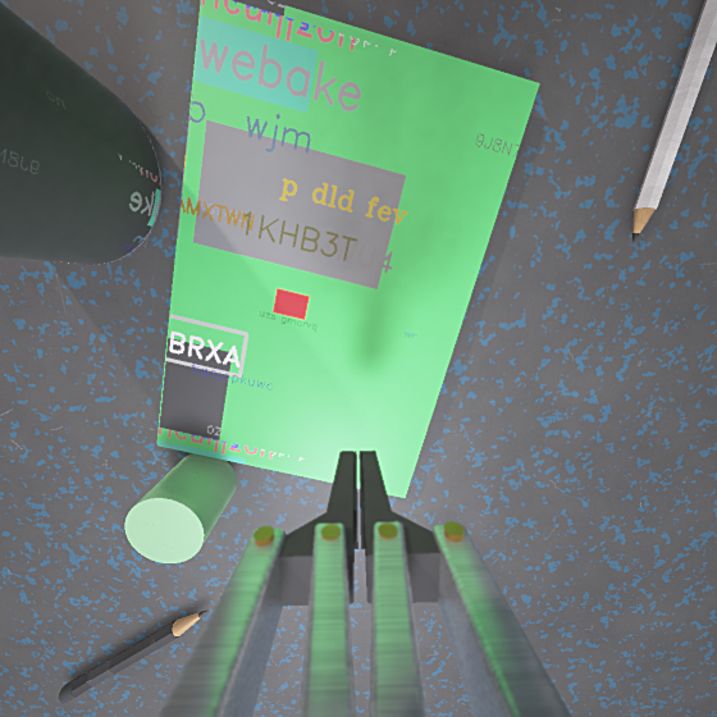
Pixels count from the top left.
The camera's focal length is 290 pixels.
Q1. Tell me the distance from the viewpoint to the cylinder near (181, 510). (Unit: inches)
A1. about 5.0 inches

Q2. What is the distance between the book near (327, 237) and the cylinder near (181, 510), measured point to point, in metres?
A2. about 0.133 metres

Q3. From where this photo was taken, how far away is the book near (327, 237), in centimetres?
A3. about 12.7 centimetres

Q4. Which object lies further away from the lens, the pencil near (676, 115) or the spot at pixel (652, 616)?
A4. the spot at pixel (652, 616)

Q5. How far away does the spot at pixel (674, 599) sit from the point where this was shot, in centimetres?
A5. about 18.6 centimetres

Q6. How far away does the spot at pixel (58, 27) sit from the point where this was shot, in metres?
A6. about 0.118 metres

